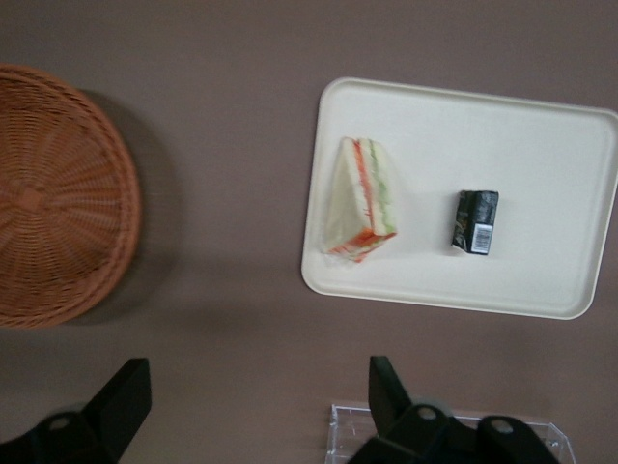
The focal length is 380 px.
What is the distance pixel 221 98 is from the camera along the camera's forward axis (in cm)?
45.5

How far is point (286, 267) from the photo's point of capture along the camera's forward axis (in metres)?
0.479

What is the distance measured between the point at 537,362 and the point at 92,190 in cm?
61.3

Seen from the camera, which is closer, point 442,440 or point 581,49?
point 442,440

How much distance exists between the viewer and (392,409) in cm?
12.0

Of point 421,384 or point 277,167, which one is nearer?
point 277,167

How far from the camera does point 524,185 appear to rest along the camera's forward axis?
1.527ft

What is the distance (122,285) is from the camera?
480 mm

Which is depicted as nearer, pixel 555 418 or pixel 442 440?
pixel 442 440

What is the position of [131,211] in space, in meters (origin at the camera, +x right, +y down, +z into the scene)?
(-0.202, -0.029, 0.419)

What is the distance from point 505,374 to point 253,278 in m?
0.358

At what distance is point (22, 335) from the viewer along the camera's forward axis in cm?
48.7

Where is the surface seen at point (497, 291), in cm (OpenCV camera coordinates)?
(24.1, 7.0, 48.2)

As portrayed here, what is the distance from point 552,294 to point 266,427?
1.372 feet

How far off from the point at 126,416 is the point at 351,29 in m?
0.460

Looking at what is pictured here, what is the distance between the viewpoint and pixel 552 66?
0.451 metres

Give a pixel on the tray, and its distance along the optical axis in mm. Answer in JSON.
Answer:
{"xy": [541, 146], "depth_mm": 460}

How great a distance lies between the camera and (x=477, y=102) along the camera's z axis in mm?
454
